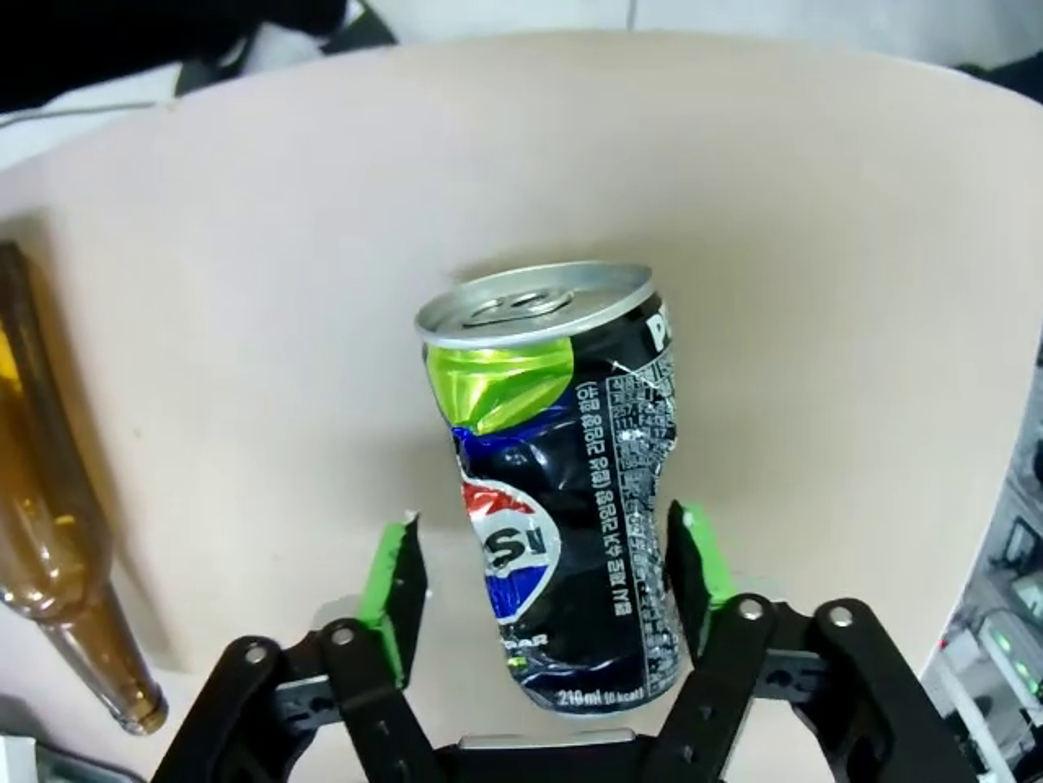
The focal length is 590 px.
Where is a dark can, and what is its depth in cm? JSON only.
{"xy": [548, 359], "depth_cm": 10.8}
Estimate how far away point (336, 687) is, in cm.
8.8
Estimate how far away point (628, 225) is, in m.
0.140
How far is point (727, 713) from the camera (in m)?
0.076
